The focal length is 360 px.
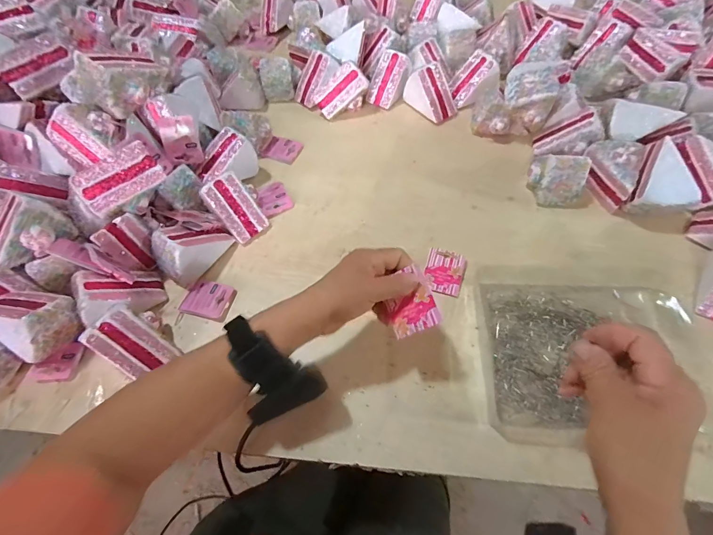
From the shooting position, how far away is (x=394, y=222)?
1.654ft

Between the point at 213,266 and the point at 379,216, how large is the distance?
230mm

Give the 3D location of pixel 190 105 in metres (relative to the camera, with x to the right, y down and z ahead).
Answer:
(-0.210, -0.206, 0.463)

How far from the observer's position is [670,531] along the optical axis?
0.683 feet

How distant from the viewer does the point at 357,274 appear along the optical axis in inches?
12.52

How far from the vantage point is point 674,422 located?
221 mm

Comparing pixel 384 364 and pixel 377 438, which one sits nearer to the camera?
pixel 377 438

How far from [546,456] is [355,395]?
195 millimetres

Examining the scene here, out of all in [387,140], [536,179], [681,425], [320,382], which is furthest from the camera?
[387,140]

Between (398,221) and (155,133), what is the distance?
328 mm

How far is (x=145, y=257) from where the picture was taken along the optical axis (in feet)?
1.426

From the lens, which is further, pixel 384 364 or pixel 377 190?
pixel 377 190

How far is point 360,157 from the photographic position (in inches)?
22.62

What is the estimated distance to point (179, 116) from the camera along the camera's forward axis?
0.452 metres

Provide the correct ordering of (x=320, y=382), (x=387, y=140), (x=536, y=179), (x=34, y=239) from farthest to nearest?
(x=387, y=140) → (x=536, y=179) → (x=34, y=239) → (x=320, y=382)

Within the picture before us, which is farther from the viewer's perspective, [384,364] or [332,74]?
[332,74]

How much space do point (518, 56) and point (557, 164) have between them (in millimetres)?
319

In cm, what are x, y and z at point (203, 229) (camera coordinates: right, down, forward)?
(-18.8, -4.7, 44.9)

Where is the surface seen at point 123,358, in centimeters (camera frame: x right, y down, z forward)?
(-23.1, 9.0, 36.1)

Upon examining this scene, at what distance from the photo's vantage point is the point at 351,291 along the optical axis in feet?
1.034

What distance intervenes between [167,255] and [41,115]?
21.4 cm

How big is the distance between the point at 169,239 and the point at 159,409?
195mm

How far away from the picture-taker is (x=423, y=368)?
0.397 metres
